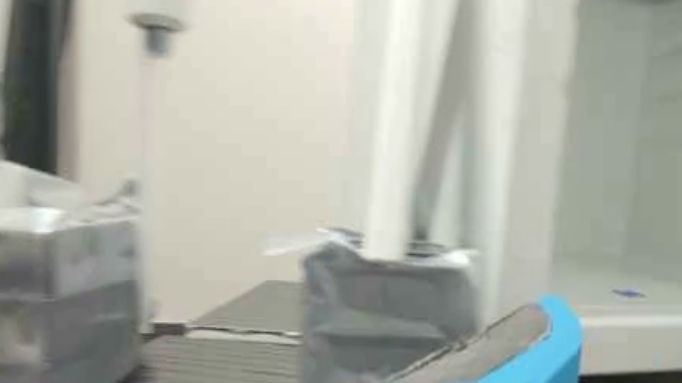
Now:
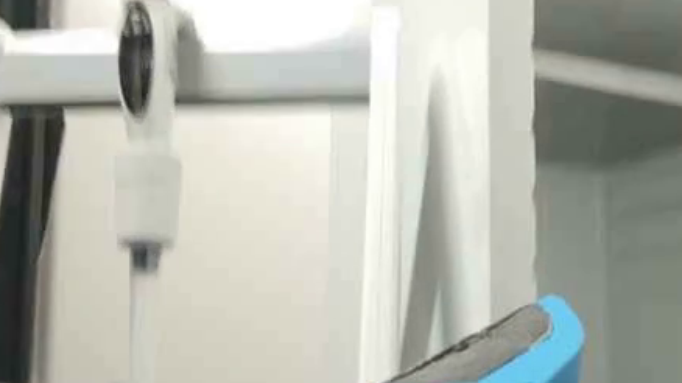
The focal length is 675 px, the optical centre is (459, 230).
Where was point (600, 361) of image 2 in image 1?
[623, 205]
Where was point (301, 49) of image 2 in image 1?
out of view
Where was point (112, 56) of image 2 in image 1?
out of view
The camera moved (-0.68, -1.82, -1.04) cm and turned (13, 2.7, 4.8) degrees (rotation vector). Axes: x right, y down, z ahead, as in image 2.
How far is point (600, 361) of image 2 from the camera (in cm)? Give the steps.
Match in image 1: (623, 205)
Lens distortion: small
Corrected for the turn = (623, 205) rotated by (-13, -2.7, -4.8) degrees = (596, 346)
Parallax in y = 346 - 361 = -15 px
Pixels from centre = 346 - 230 = 116 px
Depth = (focal length * move down - pixels from centre * move ahead) / parallax = (675 * (-1.82) - 116 * (-1.04)) / (-15) = (-1228.5 - (-120.64)) / (-15) = -1107.86 / (-15) = 73.9 cm
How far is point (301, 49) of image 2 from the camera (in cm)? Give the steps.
Match in image 1: out of view, so can't triangulate
Depth: about 38.1 cm
